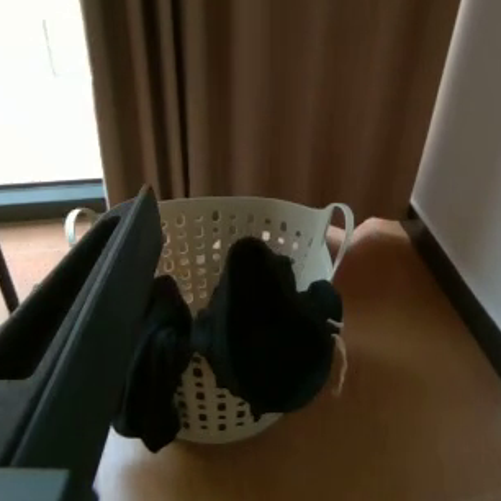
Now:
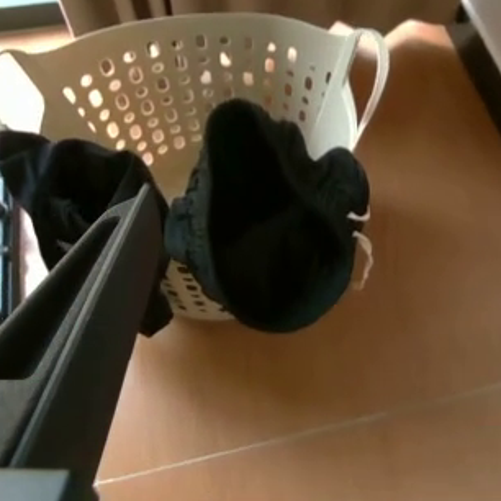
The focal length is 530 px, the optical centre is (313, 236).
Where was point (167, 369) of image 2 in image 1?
[165, 489]
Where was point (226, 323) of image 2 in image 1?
[222, 446]
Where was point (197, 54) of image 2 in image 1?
[212, 226]
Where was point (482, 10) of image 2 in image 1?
[426, 208]
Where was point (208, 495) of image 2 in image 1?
out of view
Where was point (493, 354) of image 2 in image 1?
[458, 475]
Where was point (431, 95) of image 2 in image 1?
[392, 271]
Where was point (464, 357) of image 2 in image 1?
[432, 478]
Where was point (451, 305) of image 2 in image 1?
[418, 434]
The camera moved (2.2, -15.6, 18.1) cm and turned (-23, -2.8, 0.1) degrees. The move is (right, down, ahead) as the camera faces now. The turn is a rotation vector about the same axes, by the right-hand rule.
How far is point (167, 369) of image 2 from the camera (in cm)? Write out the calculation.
In image 1: (165, 489)
Lens distortion: small
With the camera's turn undone = (165, 489) rotated by (23, 2.8, -0.1) degrees = (206, 258)
Disparity in y = 258 - 369 = -111 px
Pixels from centre = 258 - 236 = 22 px
Depth = (focal length * move down - pixels from centre * move ahead) / disparity = (530 * (-15.6) - 22 * 18.1) / (-111) = (-8268 - 398.2) / (-111) = -8666.2 / (-111) = 78.1 cm
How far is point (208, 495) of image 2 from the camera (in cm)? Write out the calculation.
In image 1: out of view, so can't triangulate
Depth by eye: about 70.3 cm
